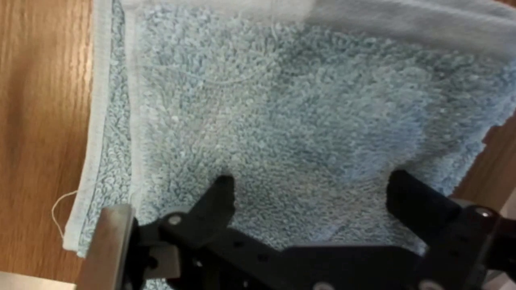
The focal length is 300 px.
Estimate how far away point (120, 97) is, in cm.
13.7
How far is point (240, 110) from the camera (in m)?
0.14
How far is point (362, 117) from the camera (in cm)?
13.5
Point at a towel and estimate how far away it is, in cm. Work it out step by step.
Pixel: (298, 106)
Edge pixels: (103, 127), (489, 127)
Size in pixels = 489 - 103 = 386 px
Physical size: about 18.4 cm
Depth = focal length * physical size / size in pixels = 300 * 18.4 / 386 = 14.3 cm
